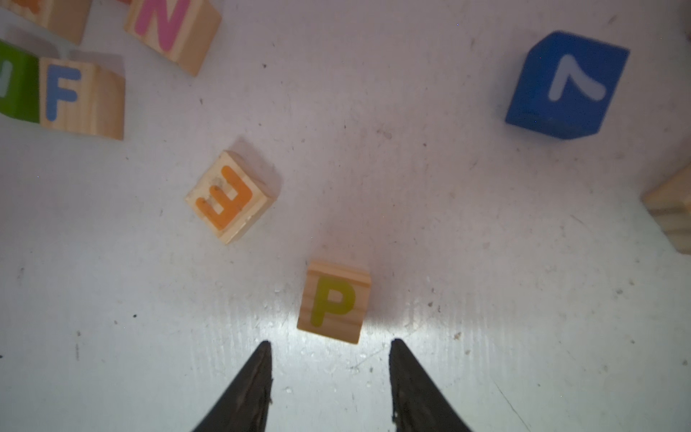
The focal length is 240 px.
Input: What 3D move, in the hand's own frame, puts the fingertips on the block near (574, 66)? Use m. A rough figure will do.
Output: 0.09 right, then 0.09 up, then 0.05 forward
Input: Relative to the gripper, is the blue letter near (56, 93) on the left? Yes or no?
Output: Yes.
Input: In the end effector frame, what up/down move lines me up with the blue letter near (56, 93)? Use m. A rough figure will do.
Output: 0.09 up
